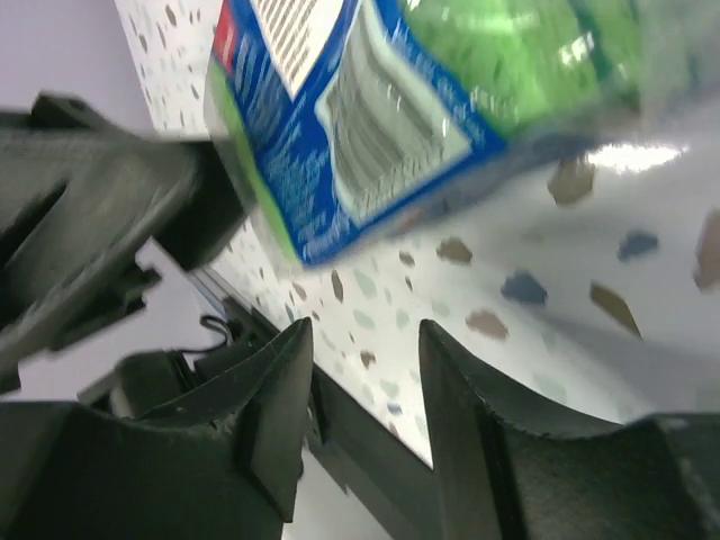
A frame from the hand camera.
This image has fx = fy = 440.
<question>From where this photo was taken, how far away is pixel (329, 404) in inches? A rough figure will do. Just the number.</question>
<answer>14</answer>
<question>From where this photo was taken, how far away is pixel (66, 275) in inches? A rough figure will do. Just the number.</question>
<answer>5</answer>
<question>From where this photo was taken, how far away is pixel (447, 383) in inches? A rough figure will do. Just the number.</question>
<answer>4</answer>
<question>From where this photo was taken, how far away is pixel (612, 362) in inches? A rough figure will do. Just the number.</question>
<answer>5</answer>
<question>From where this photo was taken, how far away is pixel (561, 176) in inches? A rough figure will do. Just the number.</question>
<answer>5</answer>
